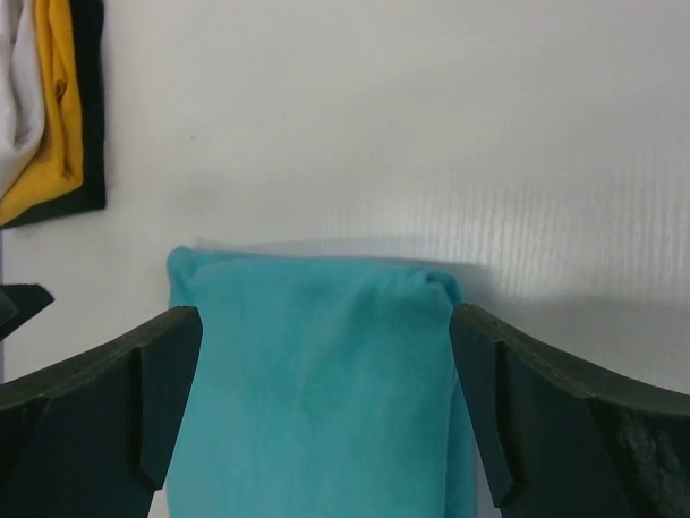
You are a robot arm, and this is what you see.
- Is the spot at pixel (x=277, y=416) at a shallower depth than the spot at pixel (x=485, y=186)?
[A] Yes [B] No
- [B]
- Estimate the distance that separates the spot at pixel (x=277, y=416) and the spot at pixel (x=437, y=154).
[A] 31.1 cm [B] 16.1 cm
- [B]
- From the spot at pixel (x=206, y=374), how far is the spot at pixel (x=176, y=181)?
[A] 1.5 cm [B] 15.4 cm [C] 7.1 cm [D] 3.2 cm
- [B]
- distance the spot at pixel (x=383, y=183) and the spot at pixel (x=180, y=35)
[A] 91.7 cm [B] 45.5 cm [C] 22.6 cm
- [C]
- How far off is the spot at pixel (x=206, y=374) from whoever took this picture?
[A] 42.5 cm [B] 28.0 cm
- [B]
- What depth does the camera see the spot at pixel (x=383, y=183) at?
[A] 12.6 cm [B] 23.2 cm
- [B]
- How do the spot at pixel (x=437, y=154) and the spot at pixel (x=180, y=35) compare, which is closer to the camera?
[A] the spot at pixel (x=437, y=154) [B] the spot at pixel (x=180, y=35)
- [A]
